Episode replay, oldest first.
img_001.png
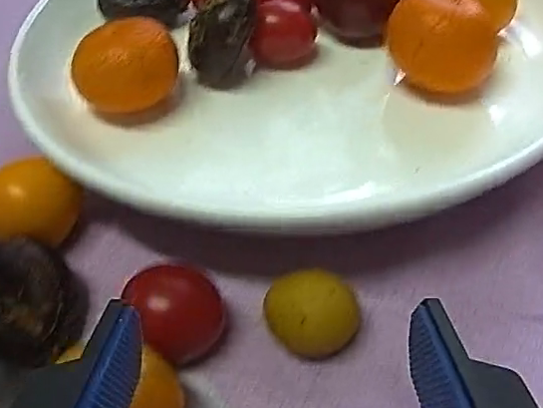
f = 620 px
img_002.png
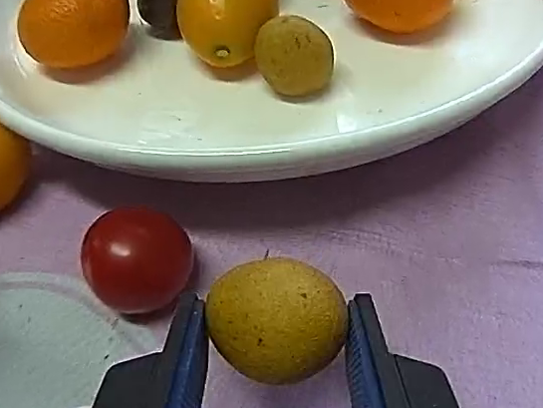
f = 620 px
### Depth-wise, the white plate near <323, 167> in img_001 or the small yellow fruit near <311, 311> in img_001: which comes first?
Should be the small yellow fruit.

